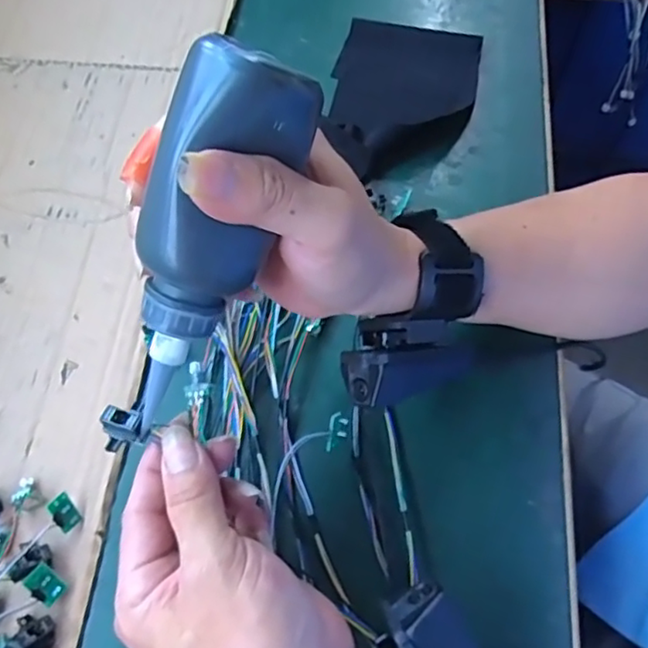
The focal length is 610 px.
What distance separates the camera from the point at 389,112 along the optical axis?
0.44 m

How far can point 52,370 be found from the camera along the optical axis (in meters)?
0.36

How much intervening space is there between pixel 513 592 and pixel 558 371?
123mm

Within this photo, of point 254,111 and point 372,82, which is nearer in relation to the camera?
point 254,111

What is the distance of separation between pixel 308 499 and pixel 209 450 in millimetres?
87

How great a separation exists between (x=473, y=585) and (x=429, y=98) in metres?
0.33

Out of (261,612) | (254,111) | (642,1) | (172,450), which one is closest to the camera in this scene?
(254,111)

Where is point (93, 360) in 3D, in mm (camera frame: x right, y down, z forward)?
(-139, 22, 368)

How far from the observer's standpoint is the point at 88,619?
1.025ft

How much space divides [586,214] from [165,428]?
238 millimetres

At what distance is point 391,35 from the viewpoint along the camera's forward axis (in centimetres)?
47.3

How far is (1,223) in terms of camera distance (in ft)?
1.35

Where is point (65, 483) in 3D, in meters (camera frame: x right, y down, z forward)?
(-0.142, 0.088, 0.336)

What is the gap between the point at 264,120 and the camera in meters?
0.20

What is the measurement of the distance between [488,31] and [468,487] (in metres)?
0.35

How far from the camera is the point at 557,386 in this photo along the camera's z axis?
1.141ft

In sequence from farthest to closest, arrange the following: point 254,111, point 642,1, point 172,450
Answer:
point 642,1 → point 172,450 → point 254,111

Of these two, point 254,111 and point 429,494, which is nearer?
point 254,111

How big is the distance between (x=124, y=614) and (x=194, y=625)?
0.04m

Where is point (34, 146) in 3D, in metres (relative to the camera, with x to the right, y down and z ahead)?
(-0.207, -0.127, 0.436)

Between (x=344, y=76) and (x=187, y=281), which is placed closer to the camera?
(x=187, y=281)

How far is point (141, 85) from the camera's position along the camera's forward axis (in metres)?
0.46

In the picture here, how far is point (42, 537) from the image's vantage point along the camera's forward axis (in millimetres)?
320
